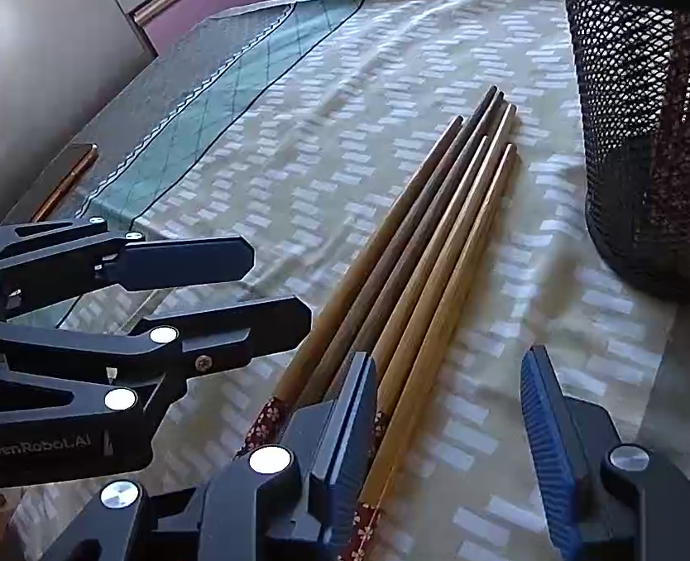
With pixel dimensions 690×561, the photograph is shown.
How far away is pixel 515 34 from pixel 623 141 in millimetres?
180

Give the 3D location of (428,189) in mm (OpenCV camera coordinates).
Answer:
(32, -35, 195)

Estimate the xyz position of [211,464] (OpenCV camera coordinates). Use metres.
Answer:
(-0.048, 0.063, 0.163)

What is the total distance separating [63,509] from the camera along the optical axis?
0.577 ft

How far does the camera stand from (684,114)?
0.083 metres

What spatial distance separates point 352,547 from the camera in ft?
0.406

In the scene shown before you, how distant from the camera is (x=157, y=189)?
0.299 m

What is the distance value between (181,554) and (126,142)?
37.7 centimetres

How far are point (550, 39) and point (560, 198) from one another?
0.412ft

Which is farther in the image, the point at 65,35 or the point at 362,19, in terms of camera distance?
the point at 65,35

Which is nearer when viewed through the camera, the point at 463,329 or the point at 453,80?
the point at 463,329

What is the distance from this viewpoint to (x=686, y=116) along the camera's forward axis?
0.083 meters

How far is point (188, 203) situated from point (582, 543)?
255 millimetres

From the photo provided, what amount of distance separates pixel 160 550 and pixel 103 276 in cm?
13.0

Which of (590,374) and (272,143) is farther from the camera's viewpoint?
(272,143)

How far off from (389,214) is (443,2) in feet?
0.671

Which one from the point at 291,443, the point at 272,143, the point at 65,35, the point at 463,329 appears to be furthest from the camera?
the point at 65,35

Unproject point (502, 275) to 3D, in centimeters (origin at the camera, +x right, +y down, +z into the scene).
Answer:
(5.1, -0.1, 16.0)

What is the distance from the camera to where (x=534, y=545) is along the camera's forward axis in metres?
0.107

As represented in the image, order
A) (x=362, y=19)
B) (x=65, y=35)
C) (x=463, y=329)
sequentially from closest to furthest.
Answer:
(x=463, y=329) < (x=362, y=19) < (x=65, y=35)

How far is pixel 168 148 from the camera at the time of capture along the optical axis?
334 mm

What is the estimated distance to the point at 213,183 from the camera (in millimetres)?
275

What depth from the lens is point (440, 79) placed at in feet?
0.814
